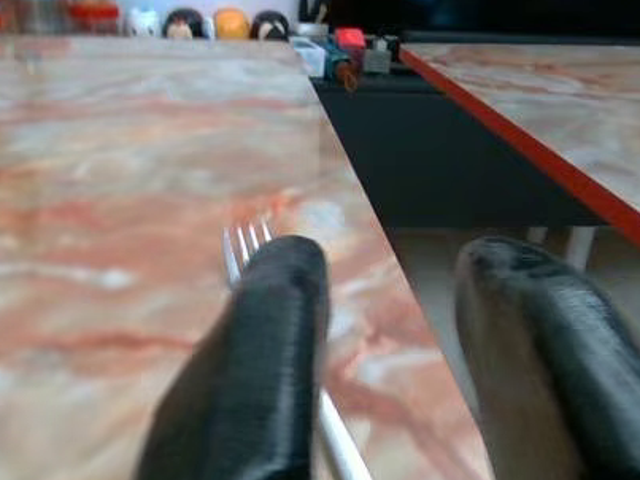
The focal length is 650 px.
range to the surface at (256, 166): 0.409 meters.
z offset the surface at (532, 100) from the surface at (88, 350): 0.414 meters.
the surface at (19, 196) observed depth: 0.343 meters.
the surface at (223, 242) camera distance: 0.304 meters.
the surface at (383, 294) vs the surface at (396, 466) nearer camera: The surface at (396, 466).
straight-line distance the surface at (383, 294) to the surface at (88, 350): 0.120 meters.
